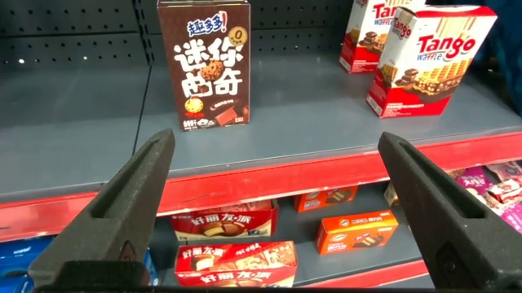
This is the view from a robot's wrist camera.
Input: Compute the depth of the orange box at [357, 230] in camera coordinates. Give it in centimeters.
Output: I'd estimate 51.2 cm.
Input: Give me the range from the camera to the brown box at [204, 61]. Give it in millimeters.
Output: Its depth is about 258 mm.
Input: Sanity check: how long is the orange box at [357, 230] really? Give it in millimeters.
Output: I'd guess 156 mm.
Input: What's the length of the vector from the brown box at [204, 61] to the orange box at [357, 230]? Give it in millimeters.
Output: Best guess: 426 mm.
